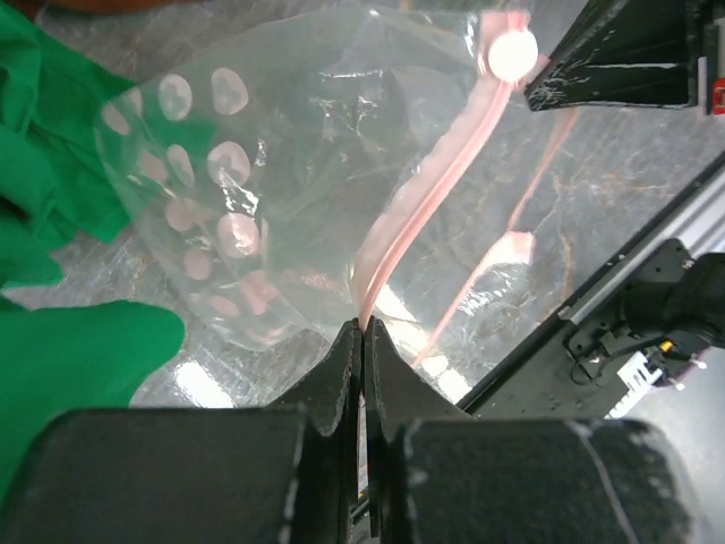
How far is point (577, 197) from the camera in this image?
51.4 cm

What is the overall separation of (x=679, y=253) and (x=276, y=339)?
481 mm

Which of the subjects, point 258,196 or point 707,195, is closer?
point 258,196

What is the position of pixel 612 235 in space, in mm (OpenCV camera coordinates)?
(287, -46, 521)

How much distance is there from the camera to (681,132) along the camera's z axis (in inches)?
21.64

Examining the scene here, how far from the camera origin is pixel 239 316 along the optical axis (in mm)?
425

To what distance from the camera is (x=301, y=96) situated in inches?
17.71

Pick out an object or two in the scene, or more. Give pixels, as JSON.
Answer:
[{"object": "clear pink-dotted plastic bag", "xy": [227, 193]}, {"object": "thin pink zipper strip", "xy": [425, 204]}]

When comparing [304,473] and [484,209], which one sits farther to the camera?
[484,209]

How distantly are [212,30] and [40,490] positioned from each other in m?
0.497

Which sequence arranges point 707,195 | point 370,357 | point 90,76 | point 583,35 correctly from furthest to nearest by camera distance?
point 707,195 → point 90,76 → point 583,35 → point 370,357

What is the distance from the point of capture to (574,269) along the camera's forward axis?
1.667 feet

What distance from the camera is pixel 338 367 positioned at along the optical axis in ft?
0.335

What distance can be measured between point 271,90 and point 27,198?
24.5 cm

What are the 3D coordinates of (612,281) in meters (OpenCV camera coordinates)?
(0.282, 0.009, 0.512)

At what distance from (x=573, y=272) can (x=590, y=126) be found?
0.577 ft

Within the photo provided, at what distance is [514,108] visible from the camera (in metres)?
0.503

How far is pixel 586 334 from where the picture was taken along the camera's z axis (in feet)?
1.635
